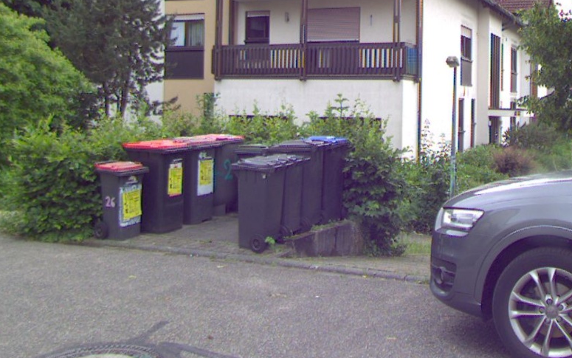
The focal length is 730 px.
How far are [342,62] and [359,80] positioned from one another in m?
0.79

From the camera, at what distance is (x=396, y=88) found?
21464 millimetres

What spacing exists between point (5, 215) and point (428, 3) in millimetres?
17694

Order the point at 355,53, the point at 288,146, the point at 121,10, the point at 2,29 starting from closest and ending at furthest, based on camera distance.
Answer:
the point at 288,146
the point at 2,29
the point at 121,10
the point at 355,53

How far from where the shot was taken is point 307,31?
79.3 feet

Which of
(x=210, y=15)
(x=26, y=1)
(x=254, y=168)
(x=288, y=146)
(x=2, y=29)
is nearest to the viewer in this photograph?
(x=254, y=168)

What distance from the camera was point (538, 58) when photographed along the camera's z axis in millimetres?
11823

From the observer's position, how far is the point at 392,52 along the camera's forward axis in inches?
899

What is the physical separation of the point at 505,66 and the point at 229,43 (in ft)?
62.1

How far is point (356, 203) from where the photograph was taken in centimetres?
941

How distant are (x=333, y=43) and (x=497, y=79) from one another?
13.1m

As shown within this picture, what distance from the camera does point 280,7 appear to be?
24497mm

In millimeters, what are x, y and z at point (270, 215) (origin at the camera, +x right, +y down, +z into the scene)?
(-147, 374, 7995)

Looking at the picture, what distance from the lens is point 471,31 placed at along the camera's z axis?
29650 millimetres

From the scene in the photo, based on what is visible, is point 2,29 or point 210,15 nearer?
point 2,29

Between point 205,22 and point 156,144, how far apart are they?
58.9ft

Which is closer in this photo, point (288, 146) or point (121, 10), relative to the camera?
point (288, 146)

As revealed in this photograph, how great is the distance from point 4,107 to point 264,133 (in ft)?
23.7

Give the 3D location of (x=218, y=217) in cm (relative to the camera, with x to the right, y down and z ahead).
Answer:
(-83, 46, 959)

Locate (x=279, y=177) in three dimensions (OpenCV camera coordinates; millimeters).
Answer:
(-51, -26, 8173)

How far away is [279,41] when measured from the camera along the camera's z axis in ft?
75.6

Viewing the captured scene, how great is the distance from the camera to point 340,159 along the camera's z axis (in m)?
9.50

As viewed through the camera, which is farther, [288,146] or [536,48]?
[536,48]
